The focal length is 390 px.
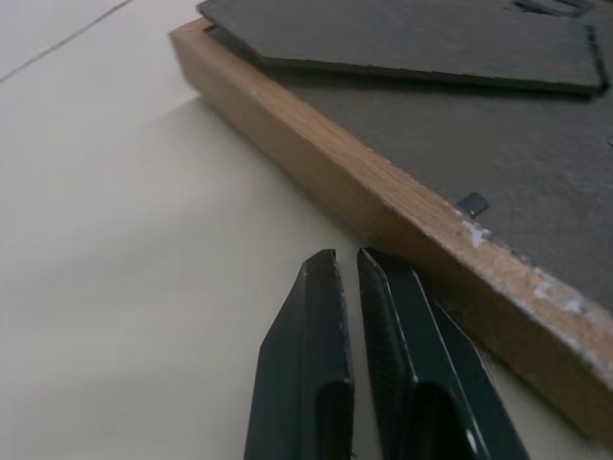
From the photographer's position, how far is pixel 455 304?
0.082 m

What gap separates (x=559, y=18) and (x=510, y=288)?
0.127 meters

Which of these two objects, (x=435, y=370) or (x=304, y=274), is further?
(x=304, y=274)

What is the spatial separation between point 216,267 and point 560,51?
0.430ft

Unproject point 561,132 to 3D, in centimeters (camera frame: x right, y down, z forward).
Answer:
(7.3, -2.8, 11.0)

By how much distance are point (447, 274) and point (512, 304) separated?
0.013 m

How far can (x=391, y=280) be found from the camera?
7.7cm

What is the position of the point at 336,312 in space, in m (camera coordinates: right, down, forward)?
(0.005, 0.014, 0.067)

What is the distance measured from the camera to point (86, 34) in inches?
7.19

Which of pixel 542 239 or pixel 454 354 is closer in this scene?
pixel 454 354

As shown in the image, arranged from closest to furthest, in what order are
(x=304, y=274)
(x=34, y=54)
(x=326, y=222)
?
(x=304, y=274), (x=326, y=222), (x=34, y=54)

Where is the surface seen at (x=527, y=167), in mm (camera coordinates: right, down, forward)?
(57, -16, 100)

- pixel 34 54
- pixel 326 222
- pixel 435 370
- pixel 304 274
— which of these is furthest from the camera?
pixel 34 54

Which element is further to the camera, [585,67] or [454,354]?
[585,67]

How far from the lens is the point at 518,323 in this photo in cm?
7.2

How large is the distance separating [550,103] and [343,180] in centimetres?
7.5

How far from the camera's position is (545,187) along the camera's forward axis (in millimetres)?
97

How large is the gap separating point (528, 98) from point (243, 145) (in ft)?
0.298

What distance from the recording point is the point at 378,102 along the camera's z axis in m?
0.113

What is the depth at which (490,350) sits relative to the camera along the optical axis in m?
0.082

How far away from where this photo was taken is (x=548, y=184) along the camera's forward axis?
9.7cm

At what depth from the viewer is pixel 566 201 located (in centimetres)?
9.4

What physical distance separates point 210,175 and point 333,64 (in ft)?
0.167
